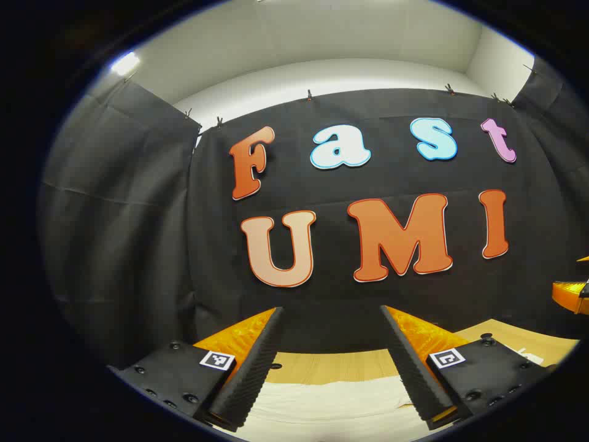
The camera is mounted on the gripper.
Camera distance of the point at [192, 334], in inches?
~25.0in
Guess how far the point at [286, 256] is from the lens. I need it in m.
~0.734m
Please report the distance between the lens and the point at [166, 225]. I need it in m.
~0.728m
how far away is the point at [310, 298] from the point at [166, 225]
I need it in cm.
~69.9cm
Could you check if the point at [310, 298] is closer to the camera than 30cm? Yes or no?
no
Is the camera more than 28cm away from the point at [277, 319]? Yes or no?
no
